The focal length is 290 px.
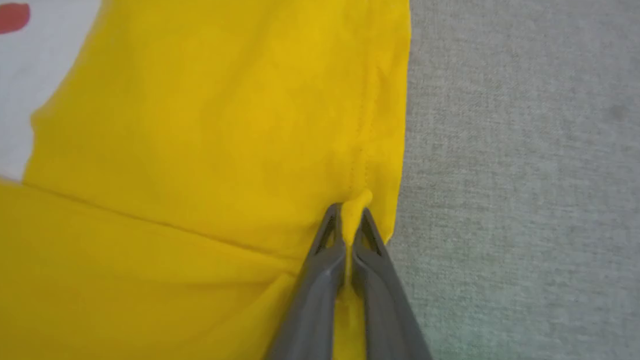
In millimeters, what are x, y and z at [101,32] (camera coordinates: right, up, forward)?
(-92, 62, 124)

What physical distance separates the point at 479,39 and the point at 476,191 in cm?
6.6

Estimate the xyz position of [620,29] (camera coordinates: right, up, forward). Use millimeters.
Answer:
(132, 66, 113)

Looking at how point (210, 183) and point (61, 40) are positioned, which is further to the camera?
point (61, 40)

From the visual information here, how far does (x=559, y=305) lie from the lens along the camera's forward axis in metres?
0.083

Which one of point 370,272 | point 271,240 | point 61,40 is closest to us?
point 370,272

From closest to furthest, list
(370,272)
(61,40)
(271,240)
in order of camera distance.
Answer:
(370,272) → (271,240) → (61,40)

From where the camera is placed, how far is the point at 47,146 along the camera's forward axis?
10.9 cm

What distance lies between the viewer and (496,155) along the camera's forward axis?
0.098m

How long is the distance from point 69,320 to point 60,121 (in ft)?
0.237

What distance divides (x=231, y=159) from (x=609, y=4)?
0.180 metres

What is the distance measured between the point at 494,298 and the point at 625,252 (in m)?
0.050

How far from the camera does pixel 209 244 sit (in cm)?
9.5

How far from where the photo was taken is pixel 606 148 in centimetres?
9.7

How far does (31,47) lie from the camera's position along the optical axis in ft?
0.417

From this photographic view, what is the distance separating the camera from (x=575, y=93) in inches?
4.10

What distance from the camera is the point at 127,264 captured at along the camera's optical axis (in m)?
0.095

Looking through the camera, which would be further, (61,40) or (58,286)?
(61,40)

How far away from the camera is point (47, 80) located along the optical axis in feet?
0.393

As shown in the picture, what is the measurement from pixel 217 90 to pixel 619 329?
15.9 centimetres

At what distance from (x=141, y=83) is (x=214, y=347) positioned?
0.325 feet

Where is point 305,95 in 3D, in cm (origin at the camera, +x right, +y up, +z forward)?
(-0.5, 3.2, 10.8)
